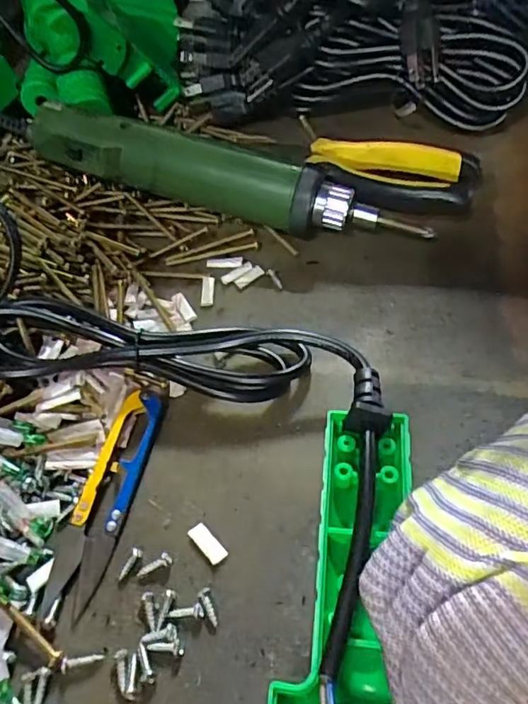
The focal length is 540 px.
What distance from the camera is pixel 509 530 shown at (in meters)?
0.126

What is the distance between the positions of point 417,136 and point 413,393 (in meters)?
0.221

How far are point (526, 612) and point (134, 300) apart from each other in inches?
9.77

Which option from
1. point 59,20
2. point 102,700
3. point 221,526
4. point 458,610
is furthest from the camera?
point 59,20

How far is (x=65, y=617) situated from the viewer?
0.211 metres

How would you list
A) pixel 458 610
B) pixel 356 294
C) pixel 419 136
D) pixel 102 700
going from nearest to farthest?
pixel 458 610 → pixel 102 700 → pixel 356 294 → pixel 419 136

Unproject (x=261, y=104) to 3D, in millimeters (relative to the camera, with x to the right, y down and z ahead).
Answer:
(-2, -177, 384)

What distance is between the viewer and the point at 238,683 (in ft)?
0.635

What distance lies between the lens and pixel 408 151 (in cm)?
33.1

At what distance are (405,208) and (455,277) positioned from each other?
52 mm

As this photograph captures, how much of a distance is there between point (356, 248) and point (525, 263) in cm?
9.4

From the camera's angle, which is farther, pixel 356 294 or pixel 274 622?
pixel 356 294

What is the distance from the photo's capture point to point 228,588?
0.213m

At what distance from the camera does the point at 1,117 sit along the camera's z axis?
33.4cm

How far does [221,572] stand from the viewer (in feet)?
0.711

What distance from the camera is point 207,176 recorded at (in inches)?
12.58

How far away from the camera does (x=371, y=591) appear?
0.505 feet

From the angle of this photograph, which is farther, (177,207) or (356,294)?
(177,207)

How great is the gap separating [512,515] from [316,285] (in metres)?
0.197

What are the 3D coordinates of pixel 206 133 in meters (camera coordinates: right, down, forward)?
(-0.043, -0.162, 0.398)

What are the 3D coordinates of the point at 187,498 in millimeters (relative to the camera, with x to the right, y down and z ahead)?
(-34, 65, 238)

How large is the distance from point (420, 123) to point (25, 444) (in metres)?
0.328

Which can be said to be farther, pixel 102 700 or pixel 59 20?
pixel 59 20
